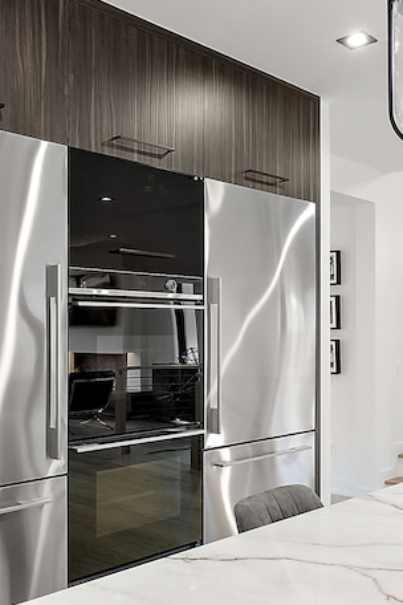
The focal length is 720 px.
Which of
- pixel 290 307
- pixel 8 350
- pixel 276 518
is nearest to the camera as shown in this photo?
pixel 276 518

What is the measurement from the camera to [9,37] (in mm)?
2401

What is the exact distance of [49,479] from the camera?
2.45 m

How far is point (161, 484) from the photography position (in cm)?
291

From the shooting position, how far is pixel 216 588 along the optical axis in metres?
1.27

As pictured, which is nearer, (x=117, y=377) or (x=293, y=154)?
(x=117, y=377)

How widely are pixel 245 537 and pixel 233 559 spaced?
166 mm

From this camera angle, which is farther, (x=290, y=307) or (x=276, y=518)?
(x=290, y=307)

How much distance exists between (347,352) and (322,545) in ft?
14.7

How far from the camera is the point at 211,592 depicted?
125 centimetres

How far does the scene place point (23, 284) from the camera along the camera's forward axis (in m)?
2.37

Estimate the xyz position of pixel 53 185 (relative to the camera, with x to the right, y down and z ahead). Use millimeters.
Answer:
(-512, -403, 2485)

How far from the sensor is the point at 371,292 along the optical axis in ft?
19.0

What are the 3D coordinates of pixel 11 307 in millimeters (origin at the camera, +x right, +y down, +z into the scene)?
(-623, 17, 2331)

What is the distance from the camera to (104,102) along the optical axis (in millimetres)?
2703

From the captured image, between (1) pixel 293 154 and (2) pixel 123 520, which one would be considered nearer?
(2) pixel 123 520

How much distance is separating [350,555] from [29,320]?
1343 millimetres

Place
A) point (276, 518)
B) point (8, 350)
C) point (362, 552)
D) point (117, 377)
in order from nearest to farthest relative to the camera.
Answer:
1. point (362, 552)
2. point (276, 518)
3. point (8, 350)
4. point (117, 377)

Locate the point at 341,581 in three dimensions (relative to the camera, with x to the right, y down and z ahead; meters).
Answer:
(0.25, 0.51, 1.31)

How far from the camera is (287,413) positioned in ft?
11.6

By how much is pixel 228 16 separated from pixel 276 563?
217cm

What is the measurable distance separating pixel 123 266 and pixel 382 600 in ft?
5.78

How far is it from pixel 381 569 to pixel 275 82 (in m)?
2.68
